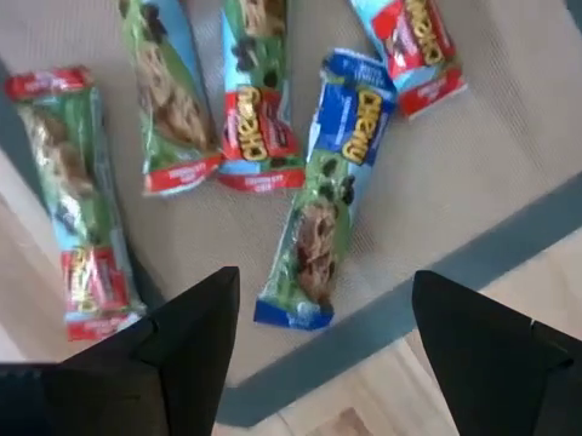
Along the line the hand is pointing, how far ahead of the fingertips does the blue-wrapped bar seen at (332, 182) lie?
Approx. 9.2 cm

